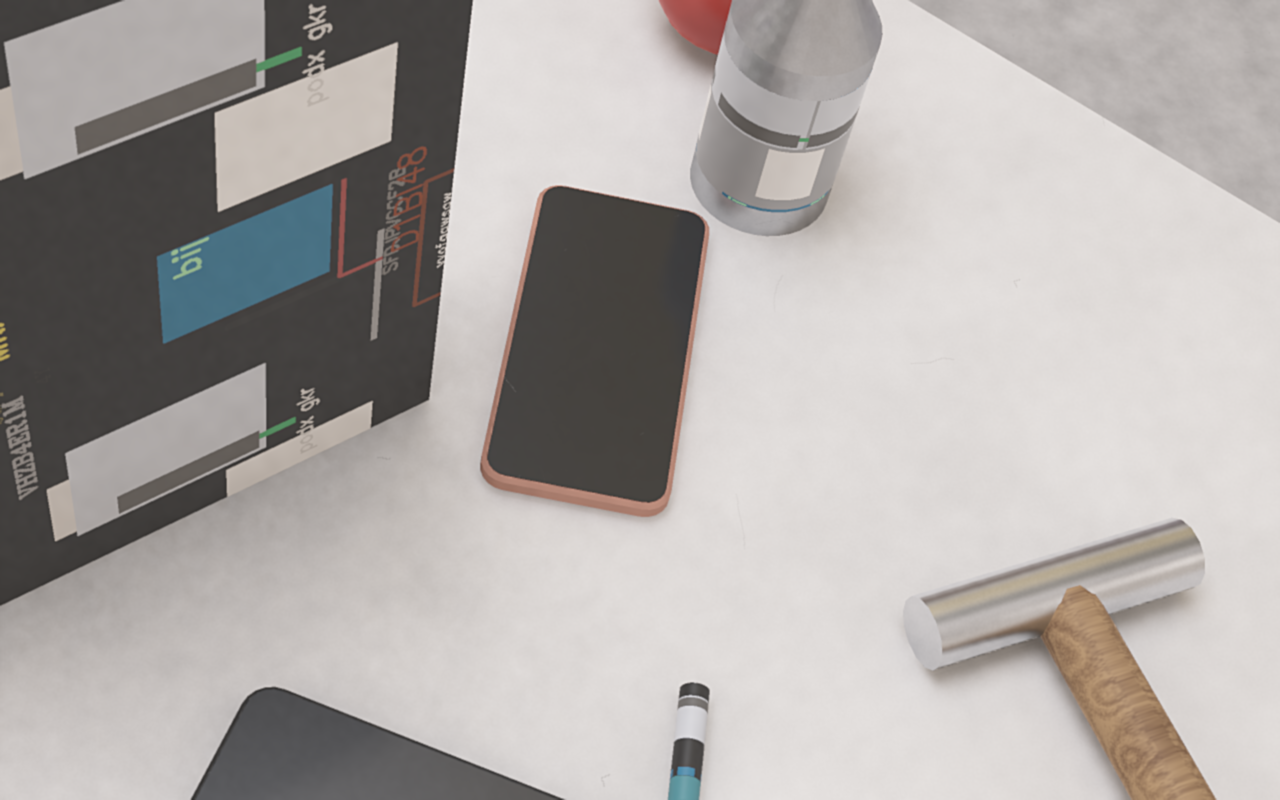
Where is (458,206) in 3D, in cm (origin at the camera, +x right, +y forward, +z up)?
(-7.2, 80.6, 7.7)

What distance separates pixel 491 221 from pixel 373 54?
9.03 inches

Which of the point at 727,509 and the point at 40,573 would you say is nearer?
the point at 40,573

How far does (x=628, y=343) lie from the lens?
2.521 feet

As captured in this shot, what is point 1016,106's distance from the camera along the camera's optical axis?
885mm

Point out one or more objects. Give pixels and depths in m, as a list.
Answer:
- phone (598,353): 0.764 m

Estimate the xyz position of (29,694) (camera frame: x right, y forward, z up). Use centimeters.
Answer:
(-19.9, 66.0, -9.6)

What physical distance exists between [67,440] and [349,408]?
118 mm

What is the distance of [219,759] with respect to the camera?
0.648m

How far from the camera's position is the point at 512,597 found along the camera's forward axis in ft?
2.320

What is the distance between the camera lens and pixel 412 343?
711 millimetres

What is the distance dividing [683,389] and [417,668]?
0.152 m

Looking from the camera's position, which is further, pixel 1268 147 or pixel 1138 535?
pixel 1268 147

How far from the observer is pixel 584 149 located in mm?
833

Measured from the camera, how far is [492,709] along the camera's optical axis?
0.681m

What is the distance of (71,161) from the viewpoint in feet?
1.750

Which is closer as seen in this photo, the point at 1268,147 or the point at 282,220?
the point at 282,220

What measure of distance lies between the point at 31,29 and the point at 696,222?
36.2 centimetres
